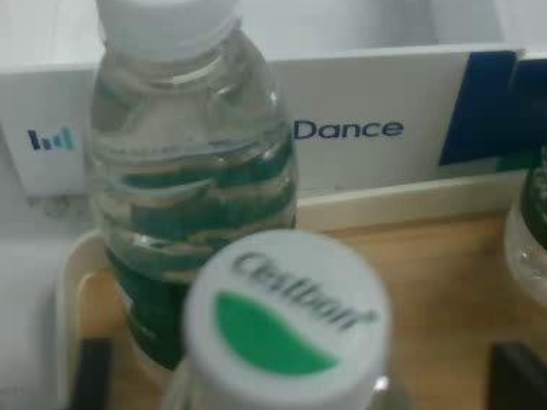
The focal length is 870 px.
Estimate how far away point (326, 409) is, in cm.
14.9
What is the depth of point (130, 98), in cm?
20.9
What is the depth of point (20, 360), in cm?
35.1
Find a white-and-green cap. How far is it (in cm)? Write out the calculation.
Pixel: (286, 308)
Edges: (186, 339), (388, 339)
Size in the image = 388 - 186 = 202 px
Actual size ≈ 3.5 cm
Depth = focal length * actual size / size in the image = 870 * 3.5 / 202 = 15.1 cm
